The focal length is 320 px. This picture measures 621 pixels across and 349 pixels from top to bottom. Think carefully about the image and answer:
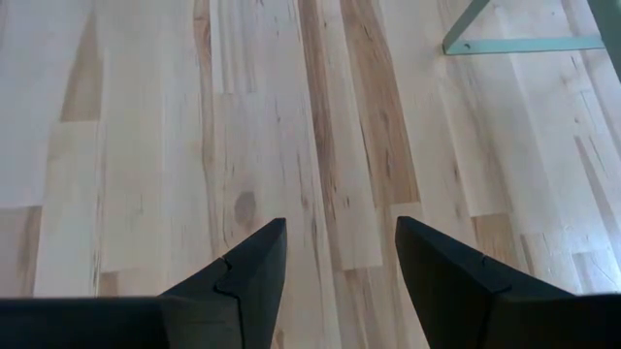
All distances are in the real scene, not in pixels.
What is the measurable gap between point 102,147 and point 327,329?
237mm

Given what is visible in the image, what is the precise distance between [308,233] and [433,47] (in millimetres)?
234

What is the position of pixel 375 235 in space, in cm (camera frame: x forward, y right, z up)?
(26.8, 5.0, -5.1)

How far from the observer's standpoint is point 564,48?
1.139 feet

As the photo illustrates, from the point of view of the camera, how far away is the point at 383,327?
0.819ft

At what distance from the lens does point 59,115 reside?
0.860ft

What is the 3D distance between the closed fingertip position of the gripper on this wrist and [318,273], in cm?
15.8

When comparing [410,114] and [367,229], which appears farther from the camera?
[410,114]

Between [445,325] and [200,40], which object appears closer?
[445,325]

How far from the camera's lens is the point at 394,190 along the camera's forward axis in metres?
0.28

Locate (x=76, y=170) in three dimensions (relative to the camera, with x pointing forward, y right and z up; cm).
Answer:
(25.3, -19.6, 0.4)

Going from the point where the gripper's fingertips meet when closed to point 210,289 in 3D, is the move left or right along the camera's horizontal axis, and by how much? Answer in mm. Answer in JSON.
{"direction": "left", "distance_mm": 31}

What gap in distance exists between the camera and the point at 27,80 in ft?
0.88

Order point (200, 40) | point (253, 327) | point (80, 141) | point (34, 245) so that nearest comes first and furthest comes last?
1. point (253, 327)
2. point (34, 245)
3. point (80, 141)
4. point (200, 40)

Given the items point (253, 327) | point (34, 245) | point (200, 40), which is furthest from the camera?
point (200, 40)

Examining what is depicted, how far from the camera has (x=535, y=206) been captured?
0.29 metres

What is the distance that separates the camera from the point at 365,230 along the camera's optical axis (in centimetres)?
26.8

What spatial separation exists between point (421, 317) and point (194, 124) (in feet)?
0.81

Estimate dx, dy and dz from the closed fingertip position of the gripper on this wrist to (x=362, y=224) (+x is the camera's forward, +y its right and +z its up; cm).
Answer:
(16.0, 2.8, -2.4)

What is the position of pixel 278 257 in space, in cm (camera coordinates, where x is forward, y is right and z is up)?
(8.9, -1.1, -2.4)

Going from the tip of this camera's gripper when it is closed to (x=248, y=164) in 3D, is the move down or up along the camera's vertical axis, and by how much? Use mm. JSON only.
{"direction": "up", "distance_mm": 28}

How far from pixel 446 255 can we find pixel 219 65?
278 mm

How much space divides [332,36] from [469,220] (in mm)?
221

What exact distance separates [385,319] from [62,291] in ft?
0.81

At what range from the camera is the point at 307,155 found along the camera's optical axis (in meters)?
0.28

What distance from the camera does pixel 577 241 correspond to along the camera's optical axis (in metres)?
0.29

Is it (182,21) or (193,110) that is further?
(182,21)
